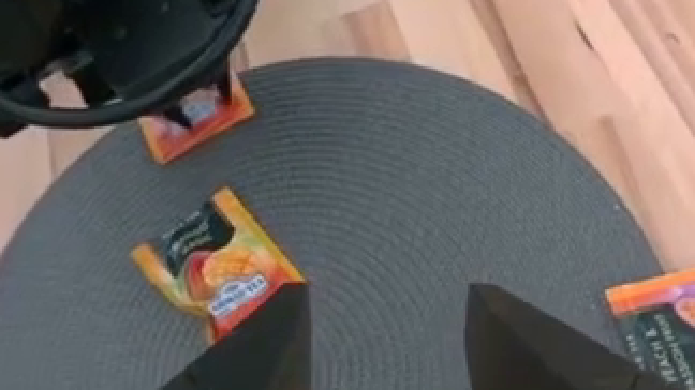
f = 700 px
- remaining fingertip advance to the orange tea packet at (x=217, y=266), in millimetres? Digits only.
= 229
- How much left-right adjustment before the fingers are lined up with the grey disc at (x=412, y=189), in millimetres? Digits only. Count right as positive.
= 33
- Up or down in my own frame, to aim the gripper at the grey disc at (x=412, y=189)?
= down
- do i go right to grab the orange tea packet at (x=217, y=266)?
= No.
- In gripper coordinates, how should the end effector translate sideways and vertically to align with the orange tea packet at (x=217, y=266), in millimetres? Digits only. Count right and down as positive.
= -68, 106
